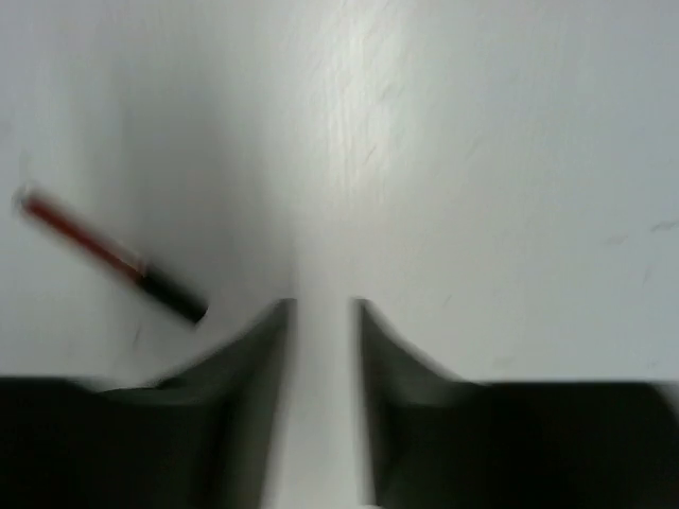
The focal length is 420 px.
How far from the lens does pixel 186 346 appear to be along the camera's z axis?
241 millimetres

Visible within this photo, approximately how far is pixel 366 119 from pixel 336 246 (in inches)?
2.74

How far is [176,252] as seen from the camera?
0.222 meters

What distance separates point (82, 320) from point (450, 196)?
0.708ft

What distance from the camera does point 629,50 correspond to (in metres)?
0.219

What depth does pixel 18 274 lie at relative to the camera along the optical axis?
21.4 centimetres

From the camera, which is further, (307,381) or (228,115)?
(307,381)

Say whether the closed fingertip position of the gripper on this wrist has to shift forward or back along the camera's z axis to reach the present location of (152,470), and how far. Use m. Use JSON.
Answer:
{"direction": "back", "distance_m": 0.103}

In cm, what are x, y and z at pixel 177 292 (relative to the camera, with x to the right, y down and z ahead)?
(-8.9, 1.7, 22.8)

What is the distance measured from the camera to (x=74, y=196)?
8.09 inches

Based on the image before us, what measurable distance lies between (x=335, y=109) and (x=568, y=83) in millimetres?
126

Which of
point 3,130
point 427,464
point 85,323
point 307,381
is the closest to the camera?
point 427,464

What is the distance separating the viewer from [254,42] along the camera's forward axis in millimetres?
194

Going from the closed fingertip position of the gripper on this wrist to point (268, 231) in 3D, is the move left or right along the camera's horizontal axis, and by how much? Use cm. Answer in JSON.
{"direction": "left", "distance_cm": 3.2}

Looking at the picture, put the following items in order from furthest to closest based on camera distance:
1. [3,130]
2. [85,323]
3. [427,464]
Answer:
[85,323] > [3,130] > [427,464]

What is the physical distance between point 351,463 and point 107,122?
10.12 inches

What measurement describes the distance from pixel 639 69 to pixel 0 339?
37.8cm

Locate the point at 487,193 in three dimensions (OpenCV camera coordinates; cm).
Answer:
(8.4, -3.8, 23.5)

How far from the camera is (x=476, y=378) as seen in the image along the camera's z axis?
279 mm

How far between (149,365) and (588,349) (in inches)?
11.27

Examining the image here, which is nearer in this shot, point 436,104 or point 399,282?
point 436,104

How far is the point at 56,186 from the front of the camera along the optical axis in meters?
0.203

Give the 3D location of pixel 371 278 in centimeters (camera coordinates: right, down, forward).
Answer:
(1.9, 1.0, 24.3)

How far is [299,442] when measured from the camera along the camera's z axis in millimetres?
277

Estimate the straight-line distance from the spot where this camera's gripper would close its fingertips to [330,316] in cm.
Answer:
10.0

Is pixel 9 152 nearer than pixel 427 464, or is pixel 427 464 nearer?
pixel 427 464

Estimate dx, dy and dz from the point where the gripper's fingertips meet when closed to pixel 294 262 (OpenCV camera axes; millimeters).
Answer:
(-19, -16, 84)
